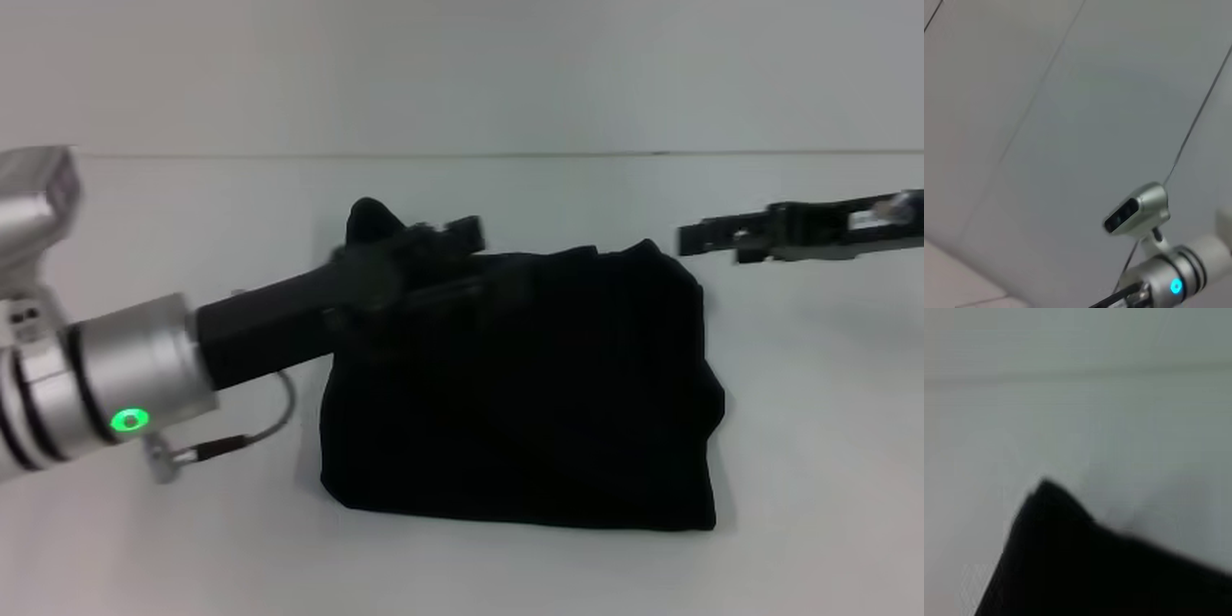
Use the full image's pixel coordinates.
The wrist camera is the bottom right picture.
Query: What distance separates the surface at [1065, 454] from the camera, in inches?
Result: The surface at [1065, 454] sits about 20.5 in away.
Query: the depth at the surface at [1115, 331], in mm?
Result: 564 mm from the camera.
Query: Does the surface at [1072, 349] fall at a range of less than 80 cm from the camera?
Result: yes
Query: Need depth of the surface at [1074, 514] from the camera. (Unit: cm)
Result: Close to 46.2 cm.
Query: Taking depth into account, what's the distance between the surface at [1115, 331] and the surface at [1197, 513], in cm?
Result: approx 19.2 cm
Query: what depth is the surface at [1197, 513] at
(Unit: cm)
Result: The depth is 41.5 cm.
